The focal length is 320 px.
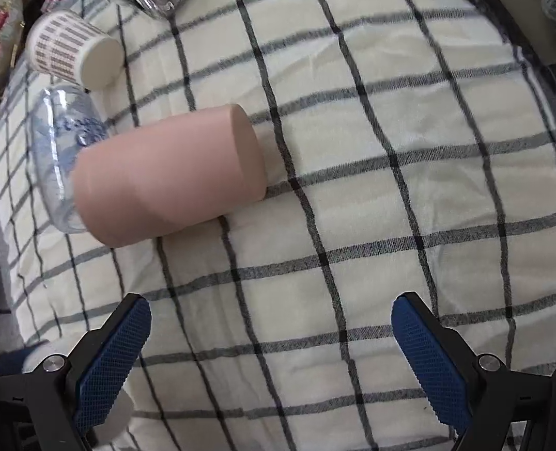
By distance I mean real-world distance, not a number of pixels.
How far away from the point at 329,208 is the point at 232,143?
0.074 m

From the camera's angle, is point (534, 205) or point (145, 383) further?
point (145, 383)

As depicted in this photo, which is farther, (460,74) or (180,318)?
(180,318)

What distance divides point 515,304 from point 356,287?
0.109 meters

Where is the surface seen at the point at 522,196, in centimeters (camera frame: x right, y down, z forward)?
(15.4, -1.6, 15.6)

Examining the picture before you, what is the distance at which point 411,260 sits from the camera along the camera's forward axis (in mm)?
178

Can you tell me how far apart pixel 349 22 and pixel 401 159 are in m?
0.104

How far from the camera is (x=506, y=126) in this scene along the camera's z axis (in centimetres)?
15.7

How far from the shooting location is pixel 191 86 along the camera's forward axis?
22.1 cm

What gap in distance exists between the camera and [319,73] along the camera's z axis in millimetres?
192

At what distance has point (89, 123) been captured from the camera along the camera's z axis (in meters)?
0.203

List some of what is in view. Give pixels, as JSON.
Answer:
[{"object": "clear plastic cup", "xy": [64, 158]}]

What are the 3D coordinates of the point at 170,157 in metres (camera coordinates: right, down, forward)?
(-0.055, -0.035, 0.155)

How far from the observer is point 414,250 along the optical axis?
0.178 meters

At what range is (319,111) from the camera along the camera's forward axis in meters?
0.193

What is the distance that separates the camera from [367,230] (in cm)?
18.6

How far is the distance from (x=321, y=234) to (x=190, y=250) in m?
0.093

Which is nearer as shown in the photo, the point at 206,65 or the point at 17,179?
the point at 206,65
